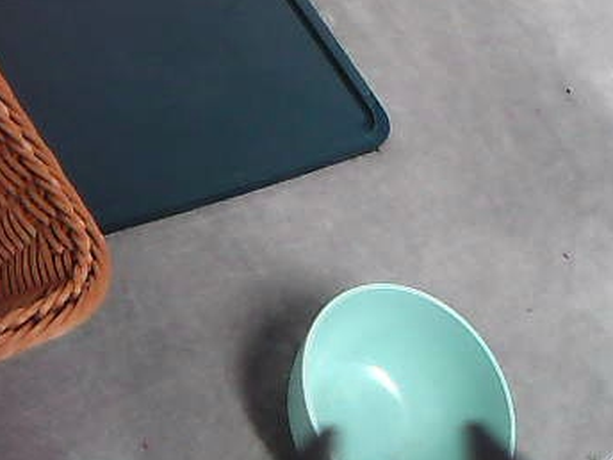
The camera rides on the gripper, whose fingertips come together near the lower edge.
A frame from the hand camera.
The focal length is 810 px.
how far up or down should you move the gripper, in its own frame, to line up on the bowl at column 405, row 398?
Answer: 157 millimetres down
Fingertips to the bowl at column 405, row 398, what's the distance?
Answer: about 321 millimetres
